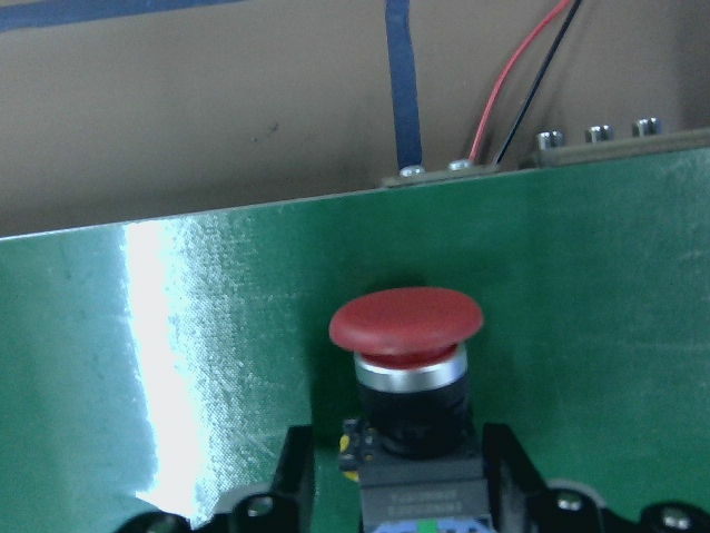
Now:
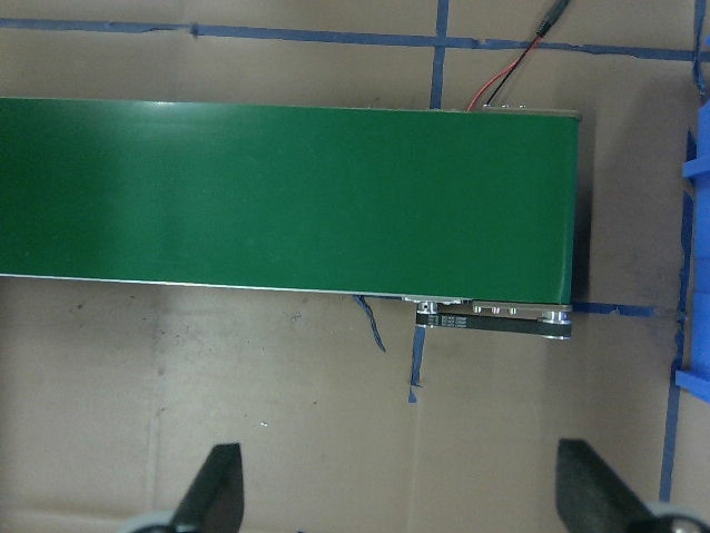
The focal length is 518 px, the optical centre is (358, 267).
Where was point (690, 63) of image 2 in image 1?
out of view
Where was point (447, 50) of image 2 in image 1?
out of view
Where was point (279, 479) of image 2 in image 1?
out of view
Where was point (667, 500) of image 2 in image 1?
out of view
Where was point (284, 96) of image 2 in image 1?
[70, 155]
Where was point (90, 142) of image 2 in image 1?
out of view
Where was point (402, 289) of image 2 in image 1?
out of view
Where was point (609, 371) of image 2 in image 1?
out of view
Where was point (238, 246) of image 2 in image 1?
out of view
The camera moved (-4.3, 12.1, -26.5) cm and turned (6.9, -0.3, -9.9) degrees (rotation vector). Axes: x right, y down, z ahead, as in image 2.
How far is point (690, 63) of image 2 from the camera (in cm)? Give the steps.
Same point in image 1: out of view, so can't triangulate
Depth ≈ 47.2 cm
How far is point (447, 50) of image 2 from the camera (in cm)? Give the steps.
Same point in image 1: out of view, so can't triangulate
Depth ≈ 48.3 cm
